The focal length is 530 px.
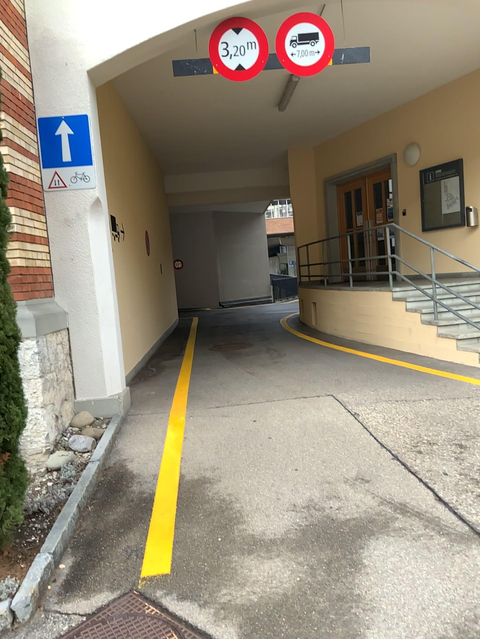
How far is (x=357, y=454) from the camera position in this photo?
4008 mm

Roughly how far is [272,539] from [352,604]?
0.67 m

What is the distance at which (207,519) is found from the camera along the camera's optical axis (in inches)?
128

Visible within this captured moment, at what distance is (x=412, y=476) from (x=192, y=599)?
1741 millimetres

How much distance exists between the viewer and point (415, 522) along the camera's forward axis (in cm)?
299

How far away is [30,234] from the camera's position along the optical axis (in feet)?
15.1

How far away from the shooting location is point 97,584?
2.71 m

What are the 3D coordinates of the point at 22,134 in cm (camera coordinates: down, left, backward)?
(-147, 178, -438)

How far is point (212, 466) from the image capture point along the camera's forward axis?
401cm

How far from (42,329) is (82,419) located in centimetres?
92

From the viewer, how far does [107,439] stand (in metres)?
4.59

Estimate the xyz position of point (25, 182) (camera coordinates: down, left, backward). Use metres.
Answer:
(-1.11, 1.82, -4.52)

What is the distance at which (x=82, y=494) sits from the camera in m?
3.63

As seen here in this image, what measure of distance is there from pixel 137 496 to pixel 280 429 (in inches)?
58.9

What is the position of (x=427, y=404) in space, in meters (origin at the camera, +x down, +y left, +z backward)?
(0.85, -1.75, -4.93)

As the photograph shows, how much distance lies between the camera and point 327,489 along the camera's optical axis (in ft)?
11.5

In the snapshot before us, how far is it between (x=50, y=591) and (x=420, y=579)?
1818mm
